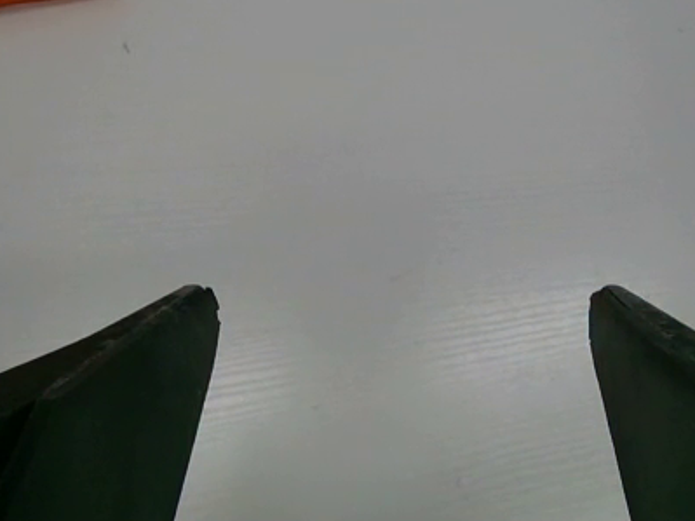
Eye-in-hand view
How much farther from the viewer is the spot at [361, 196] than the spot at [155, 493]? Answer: 26.6 centimetres
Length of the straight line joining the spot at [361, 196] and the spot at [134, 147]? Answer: 12.6 centimetres
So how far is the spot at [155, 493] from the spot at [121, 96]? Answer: 31.2 centimetres
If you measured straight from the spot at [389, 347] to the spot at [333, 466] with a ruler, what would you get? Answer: 6.6 centimetres
